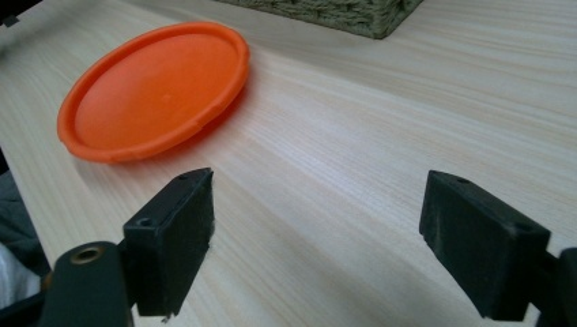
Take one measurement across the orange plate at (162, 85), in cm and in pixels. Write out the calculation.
True size ≈ 14.7 cm
Edges: (61, 138), (246, 46)
Size in pixels = √((246 - 61)² + (138 - 46)²) = 207 px
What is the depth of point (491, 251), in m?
0.067
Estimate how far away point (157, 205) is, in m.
0.073
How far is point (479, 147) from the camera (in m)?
0.144
